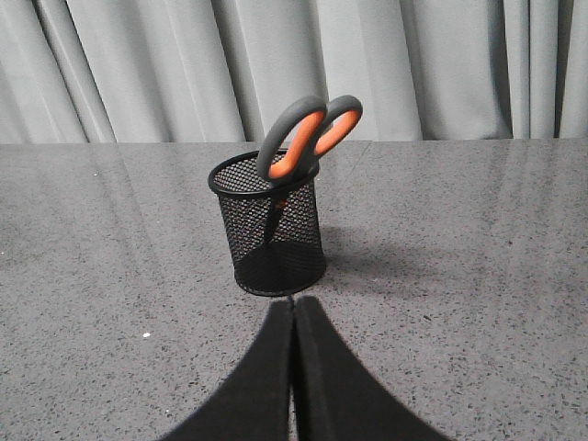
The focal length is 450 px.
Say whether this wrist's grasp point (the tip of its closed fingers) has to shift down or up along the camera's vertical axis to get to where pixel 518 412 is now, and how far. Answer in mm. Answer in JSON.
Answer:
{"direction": "down", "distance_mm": 77}

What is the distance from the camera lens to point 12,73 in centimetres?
86.5

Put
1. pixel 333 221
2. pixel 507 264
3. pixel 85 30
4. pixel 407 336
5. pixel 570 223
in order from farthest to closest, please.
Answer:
pixel 85 30, pixel 333 221, pixel 570 223, pixel 507 264, pixel 407 336

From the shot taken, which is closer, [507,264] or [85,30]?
[507,264]

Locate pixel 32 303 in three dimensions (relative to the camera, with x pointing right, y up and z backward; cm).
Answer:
(-23.8, -8.3, -40.8)

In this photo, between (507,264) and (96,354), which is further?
(507,264)

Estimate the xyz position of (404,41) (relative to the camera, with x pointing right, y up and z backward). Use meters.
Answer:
(0.143, 0.226, -0.606)

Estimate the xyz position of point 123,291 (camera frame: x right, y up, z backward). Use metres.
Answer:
(-0.156, -0.072, -0.405)

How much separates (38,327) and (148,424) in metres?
0.164

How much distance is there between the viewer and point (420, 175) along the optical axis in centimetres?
53.4

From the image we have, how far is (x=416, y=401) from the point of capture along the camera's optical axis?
0.261 metres

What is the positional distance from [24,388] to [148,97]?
0.561 metres

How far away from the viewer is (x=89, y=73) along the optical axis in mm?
791

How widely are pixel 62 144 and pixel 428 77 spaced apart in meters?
0.702

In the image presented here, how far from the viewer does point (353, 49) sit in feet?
1.999

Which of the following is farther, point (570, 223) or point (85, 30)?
point (85, 30)

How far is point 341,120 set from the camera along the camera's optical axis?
12.39 inches

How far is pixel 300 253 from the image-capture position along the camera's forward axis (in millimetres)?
361

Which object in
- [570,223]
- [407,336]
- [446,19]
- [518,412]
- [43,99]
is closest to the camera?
[518,412]

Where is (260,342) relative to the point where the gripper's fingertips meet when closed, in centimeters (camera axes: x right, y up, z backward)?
(-0.8, 0.6, 2.7)

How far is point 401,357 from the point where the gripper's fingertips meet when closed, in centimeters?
19.8

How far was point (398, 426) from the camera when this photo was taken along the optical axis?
0.062 metres

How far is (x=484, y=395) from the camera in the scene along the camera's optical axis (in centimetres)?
25.9

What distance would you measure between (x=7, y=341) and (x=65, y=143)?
24.61 inches

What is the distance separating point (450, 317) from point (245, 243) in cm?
16.0

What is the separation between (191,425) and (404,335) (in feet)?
0.871

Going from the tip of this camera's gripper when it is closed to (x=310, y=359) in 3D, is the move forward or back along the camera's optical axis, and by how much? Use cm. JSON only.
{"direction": "back", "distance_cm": 3.4}
